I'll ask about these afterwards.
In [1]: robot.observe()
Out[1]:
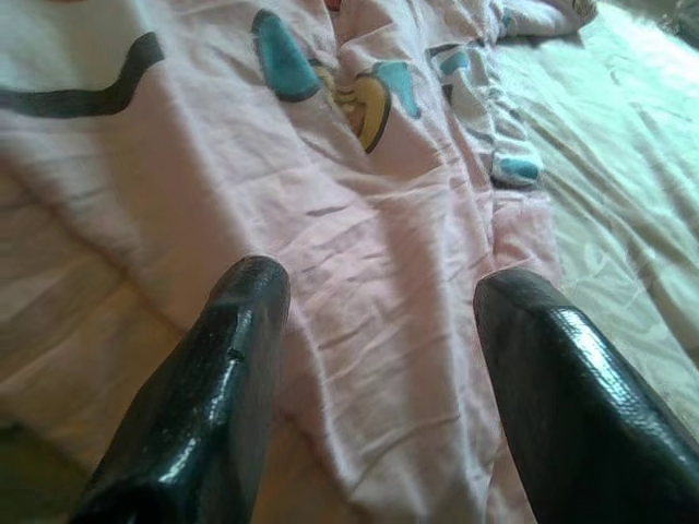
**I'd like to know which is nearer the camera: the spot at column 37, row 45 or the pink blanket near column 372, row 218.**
the spot at column 37, row 45

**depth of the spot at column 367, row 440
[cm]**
approximately 17 cm

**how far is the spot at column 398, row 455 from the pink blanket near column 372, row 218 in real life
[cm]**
approximately 11 cm

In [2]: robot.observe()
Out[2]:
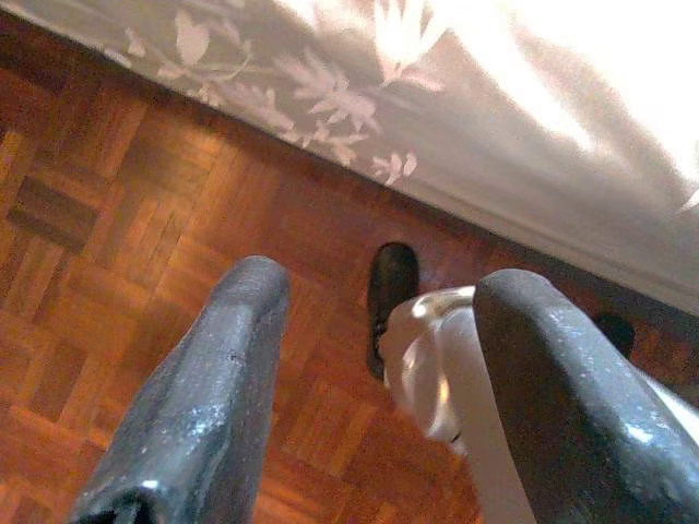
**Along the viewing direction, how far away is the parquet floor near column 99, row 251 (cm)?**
approximately 68 cm

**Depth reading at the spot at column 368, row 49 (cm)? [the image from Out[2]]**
approximately 25 cm

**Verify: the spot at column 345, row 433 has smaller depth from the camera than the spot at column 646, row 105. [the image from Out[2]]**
no

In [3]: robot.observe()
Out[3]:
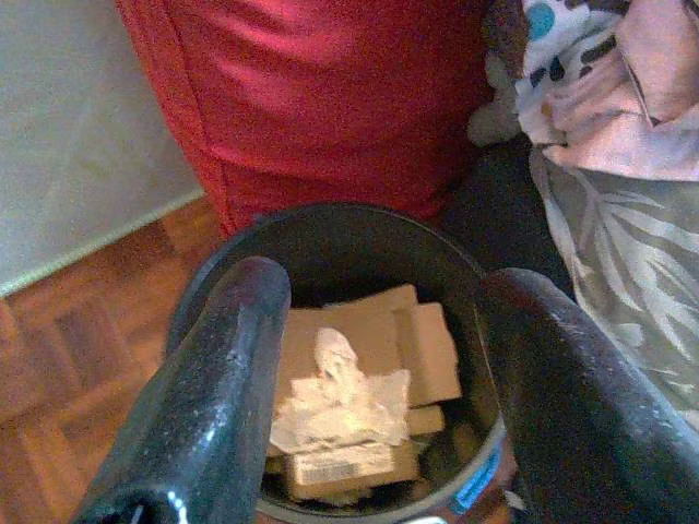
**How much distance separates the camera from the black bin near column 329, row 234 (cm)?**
approximately 50 cm

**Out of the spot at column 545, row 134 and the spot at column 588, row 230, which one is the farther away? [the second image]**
the spot at column 588, row 230

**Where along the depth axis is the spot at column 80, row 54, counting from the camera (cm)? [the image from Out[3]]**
approximately 43 cm

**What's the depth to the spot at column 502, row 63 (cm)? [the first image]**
approximately 53 cm

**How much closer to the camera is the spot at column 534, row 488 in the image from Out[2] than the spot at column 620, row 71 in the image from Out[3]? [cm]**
24 cm

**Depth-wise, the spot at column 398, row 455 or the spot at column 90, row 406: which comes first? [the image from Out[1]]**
the spot at column 90, row 406

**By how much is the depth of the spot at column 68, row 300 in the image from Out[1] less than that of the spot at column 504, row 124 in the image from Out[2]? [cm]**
12 cm

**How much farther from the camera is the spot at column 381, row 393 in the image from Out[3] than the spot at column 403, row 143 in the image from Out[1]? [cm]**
24 cm

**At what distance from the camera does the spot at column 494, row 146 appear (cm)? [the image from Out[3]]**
approximately 55 cm

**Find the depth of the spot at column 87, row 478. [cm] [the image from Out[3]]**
approximately 62 cm

